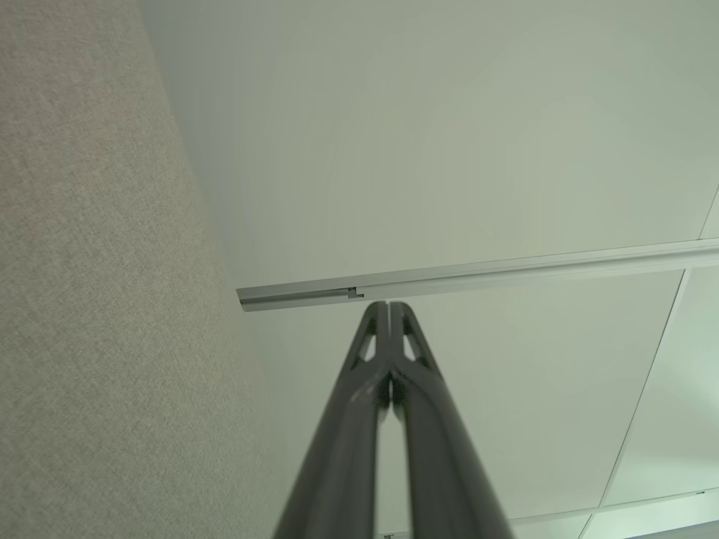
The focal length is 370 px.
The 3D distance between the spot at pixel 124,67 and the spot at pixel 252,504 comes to 41.6 cm.
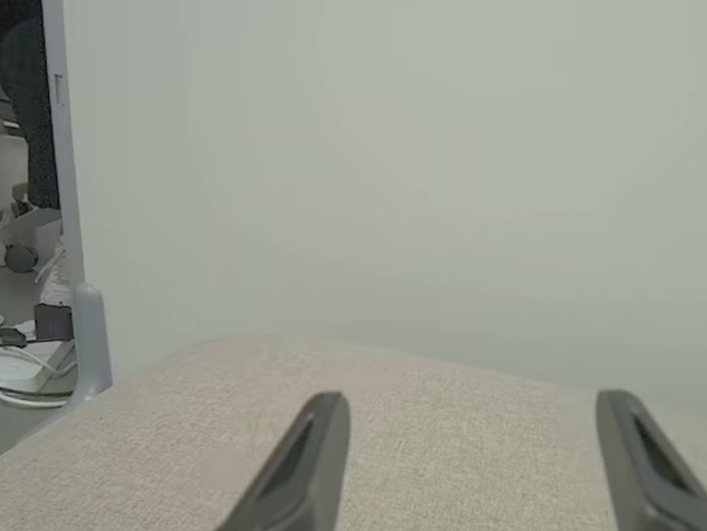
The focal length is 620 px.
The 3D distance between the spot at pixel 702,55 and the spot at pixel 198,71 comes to 56.8 cm.
